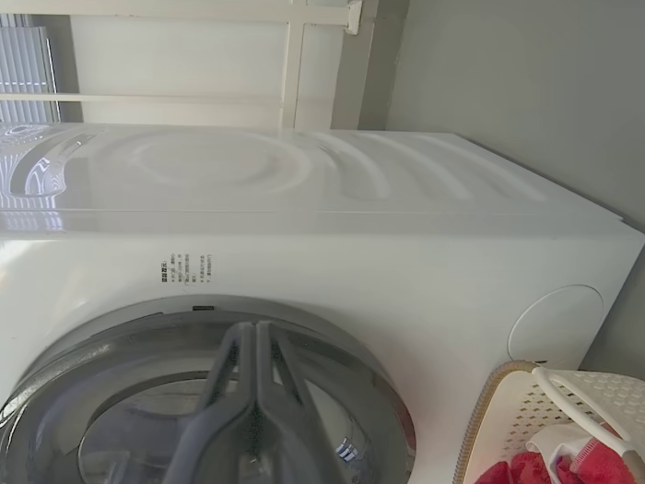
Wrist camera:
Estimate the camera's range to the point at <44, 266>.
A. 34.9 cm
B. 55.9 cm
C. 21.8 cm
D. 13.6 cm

A

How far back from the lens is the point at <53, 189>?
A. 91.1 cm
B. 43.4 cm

B

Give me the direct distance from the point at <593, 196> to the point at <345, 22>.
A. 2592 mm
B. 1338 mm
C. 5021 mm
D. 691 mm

D

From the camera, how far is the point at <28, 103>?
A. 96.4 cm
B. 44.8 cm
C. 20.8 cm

A

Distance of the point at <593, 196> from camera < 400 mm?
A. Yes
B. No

B

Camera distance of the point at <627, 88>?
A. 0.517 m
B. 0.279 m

A

